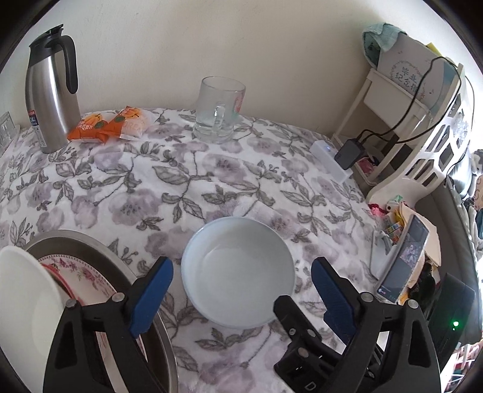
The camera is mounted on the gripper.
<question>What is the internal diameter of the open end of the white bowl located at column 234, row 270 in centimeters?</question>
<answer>10.4</answer>
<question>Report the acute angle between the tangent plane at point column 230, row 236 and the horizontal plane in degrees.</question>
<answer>48</answer>
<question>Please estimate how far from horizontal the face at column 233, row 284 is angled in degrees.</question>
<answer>8</answer>
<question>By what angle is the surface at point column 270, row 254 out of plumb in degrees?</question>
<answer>45</answer>
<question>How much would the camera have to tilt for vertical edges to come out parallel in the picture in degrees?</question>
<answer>50</answer>
